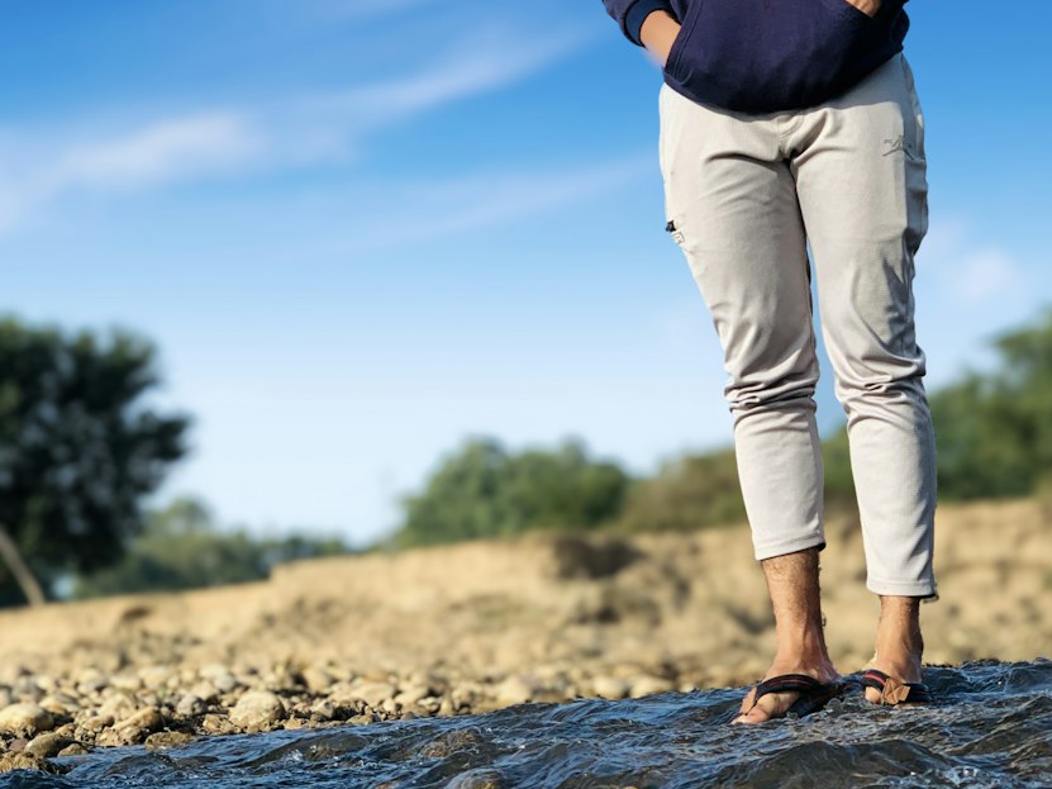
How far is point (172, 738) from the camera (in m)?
4.795
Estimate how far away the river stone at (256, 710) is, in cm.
507.0
